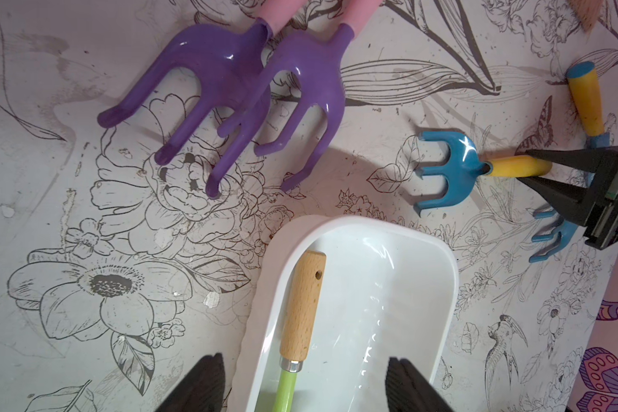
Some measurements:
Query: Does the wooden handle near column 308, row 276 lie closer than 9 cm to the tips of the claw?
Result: No
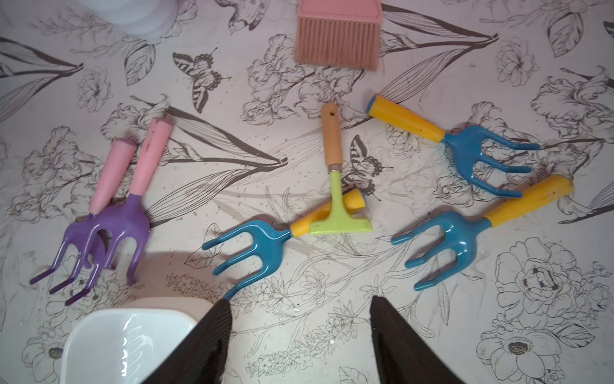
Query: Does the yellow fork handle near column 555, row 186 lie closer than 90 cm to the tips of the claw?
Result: Yes
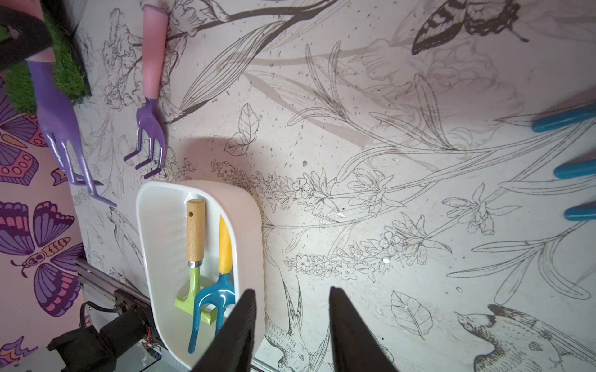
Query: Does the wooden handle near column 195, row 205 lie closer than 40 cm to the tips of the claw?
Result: Yes
